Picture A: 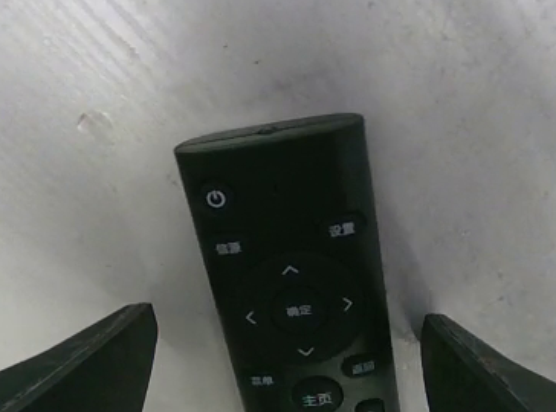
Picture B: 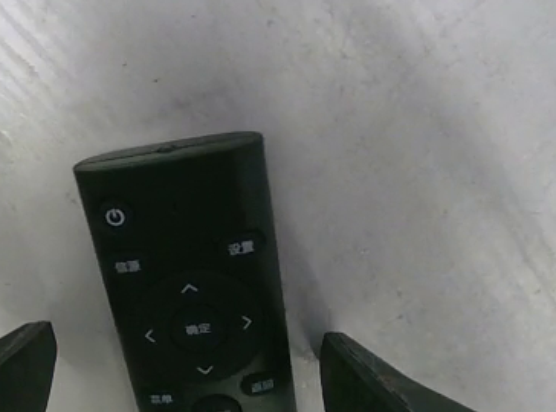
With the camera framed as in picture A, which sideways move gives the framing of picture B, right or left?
right

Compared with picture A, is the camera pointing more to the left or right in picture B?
right

